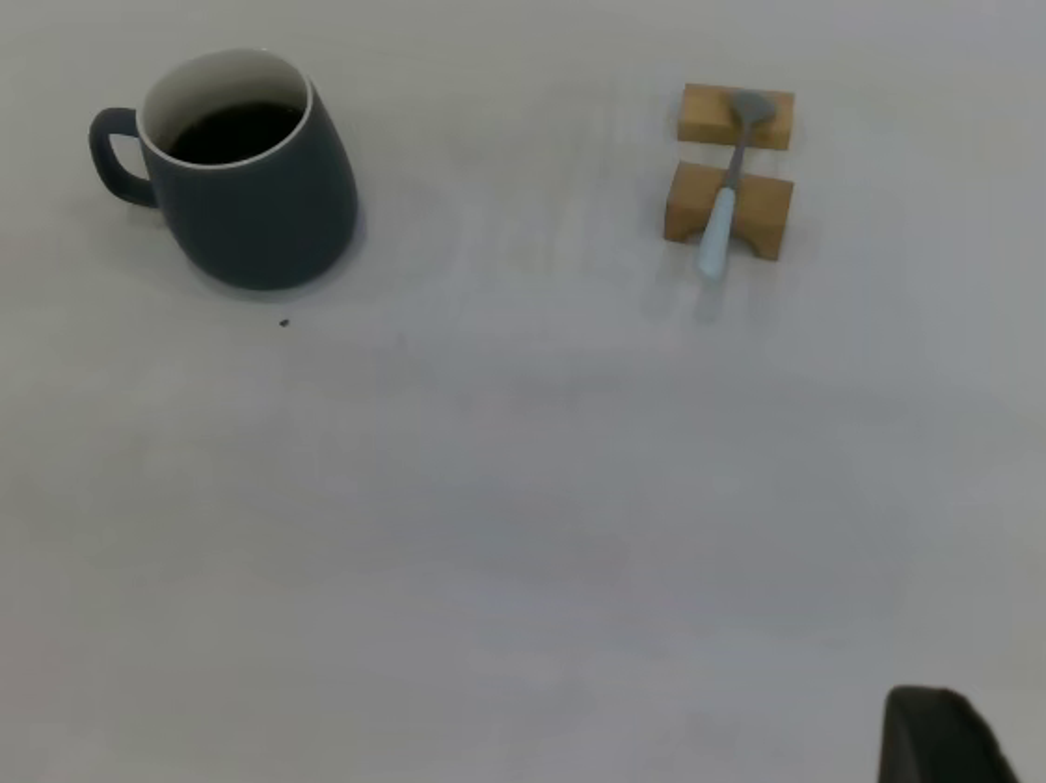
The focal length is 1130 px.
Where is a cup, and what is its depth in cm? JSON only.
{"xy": [254, 196], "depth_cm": 51.4}
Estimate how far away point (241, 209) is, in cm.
51.8
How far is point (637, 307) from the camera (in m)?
0.569
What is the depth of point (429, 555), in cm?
50.0
